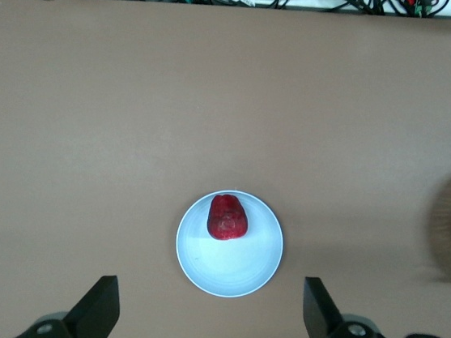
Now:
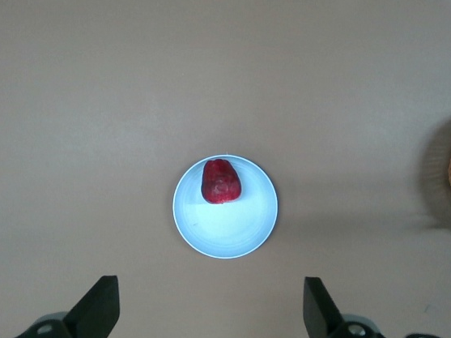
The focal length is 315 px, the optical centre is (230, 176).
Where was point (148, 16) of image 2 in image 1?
[169, 49]
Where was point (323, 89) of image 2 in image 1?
[335, 133]
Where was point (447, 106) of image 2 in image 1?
out of view
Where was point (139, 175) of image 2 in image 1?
[145, 203]
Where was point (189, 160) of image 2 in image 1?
[196, 192]
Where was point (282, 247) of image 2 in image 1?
[285, 289]
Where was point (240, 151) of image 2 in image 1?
[249, 187]
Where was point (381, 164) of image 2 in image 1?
[390, 211]
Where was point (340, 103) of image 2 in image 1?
[351, 148]
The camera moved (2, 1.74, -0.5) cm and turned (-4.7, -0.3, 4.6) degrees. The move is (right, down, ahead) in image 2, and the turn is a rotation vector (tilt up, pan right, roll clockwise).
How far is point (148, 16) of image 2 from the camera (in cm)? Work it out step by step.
In image 1: (169, 49)
Lens distortion: small
With the camera's turn undone = (169, 49) rotated by (4.7, 0.3, -4.6) degrees = (157, 24)
Disparity in x = 157 - 148 = 9 px, too small to triangulate
Estimated depth: about 59.3 cm
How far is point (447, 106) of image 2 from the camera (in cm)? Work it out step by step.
In image 1: out of view, so can't triangulate
Estimated depth: about 60.6 cm
